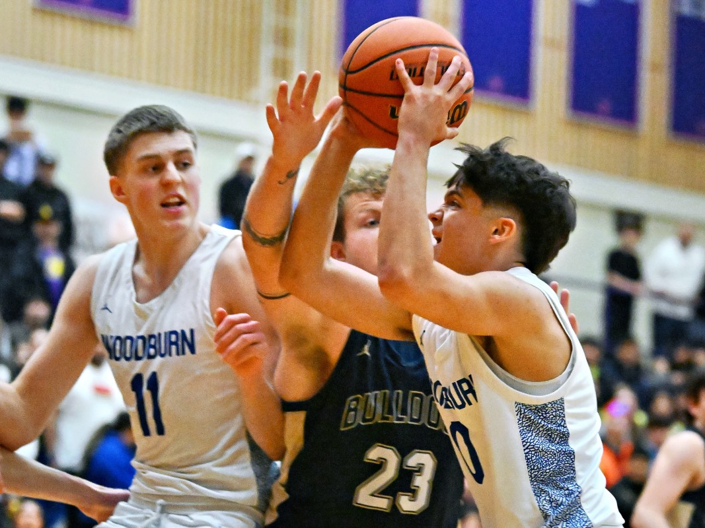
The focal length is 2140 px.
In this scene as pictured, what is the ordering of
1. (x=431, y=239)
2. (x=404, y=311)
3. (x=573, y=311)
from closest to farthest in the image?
(x=431, y=239), (x=404, y=311), (x=573, y=311)

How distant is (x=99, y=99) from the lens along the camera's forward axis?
27.7 m

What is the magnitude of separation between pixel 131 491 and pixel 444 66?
2532mm

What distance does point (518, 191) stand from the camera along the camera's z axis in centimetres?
662

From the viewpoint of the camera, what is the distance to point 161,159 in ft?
27.8

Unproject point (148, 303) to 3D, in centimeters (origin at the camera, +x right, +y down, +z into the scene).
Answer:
(-80, 16, 837)

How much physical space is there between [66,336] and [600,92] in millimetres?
27399

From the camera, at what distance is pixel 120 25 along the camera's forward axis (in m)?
28.7

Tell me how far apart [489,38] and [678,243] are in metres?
4.92

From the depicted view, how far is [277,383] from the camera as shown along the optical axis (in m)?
7.95

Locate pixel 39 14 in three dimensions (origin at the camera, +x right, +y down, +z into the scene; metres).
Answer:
(-4.02, -3.22, 27.56)

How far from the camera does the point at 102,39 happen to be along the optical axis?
93.0 feet

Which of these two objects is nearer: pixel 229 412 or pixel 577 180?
pixel 229 412

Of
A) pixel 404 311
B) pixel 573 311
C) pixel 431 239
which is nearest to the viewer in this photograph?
pixel 431 239

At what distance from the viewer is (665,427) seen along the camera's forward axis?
20201mm

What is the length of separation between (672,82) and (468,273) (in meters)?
30.6

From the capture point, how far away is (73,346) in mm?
8827

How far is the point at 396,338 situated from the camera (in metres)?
7.47

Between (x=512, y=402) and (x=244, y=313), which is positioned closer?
(x=512, y=402)

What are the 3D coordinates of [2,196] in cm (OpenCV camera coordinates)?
(-310, -60, 1901)

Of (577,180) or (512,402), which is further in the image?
(577,180)

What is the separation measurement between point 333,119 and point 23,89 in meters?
19.8

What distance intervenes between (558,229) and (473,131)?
26462 mm
